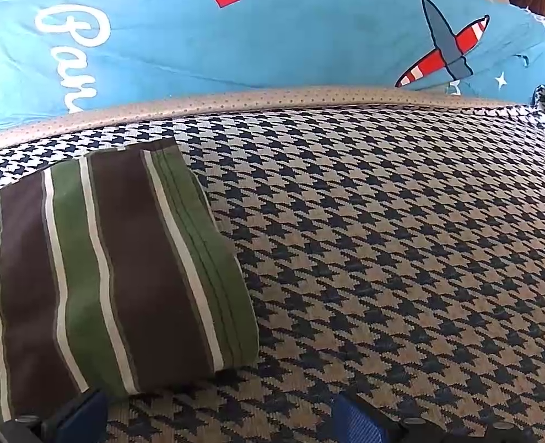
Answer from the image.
Pixel (83, 119) is less than 80 centimetres from camera, true? True or false?
True

What's the depth of pixel (461, 136) in this frame? A rough figure will do. Don't use digits.
Forty-five centimetres

How far into the scene is pixel (248, 421), counting from the camera? A rough figure will do. Don't use digits.
Nineteen centimetres

